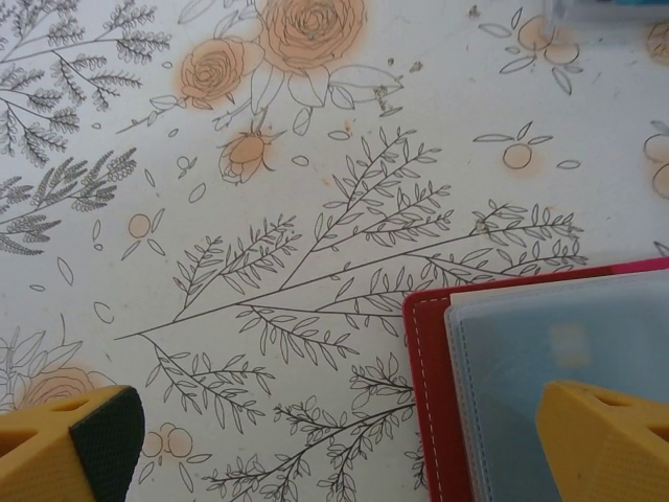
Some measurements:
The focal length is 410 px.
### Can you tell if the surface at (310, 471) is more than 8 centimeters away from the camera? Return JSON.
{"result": true}

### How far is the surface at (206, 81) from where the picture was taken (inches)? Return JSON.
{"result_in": 6.2}

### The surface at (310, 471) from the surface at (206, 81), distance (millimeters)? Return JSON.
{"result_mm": 142}

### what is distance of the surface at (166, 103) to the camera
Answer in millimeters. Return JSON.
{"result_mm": 160}

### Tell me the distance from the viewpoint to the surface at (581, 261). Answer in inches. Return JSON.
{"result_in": 4.6}

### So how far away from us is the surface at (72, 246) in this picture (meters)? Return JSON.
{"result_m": 0.158}

